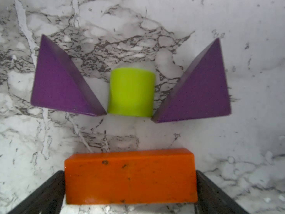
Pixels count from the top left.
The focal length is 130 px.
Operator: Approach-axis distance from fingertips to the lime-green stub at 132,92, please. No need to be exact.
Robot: about 0.02 metres
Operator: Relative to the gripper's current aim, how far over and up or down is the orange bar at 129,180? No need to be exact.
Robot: 0.00 metres left, 0.01 metres up
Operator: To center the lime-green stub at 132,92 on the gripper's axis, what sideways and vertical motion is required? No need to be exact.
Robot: 0.00 metres right, 0.06 metres up
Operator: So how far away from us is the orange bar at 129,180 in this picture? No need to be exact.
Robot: about 0.09 metres
